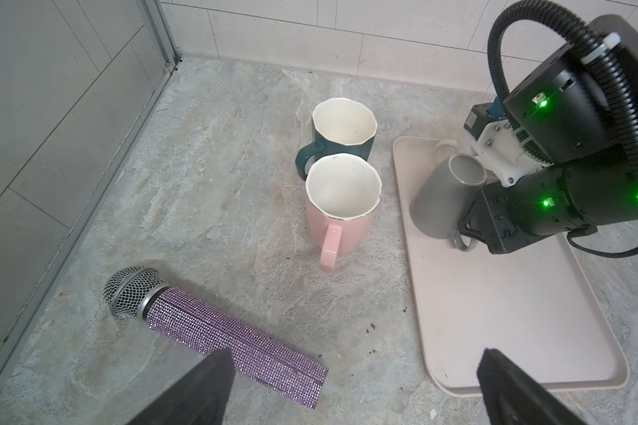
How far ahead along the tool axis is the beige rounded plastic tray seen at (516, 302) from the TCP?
8.1 in.
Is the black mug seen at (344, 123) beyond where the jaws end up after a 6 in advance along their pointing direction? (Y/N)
Y.
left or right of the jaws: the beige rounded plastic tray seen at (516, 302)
Right.
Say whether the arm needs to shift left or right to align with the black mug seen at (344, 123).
Left.
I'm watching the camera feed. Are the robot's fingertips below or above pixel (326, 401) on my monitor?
Above.
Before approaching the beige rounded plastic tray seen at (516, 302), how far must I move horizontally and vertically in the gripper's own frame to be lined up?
Right: 8.8 in, down: 7.0 in.
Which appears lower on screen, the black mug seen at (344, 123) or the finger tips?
The finger tips.
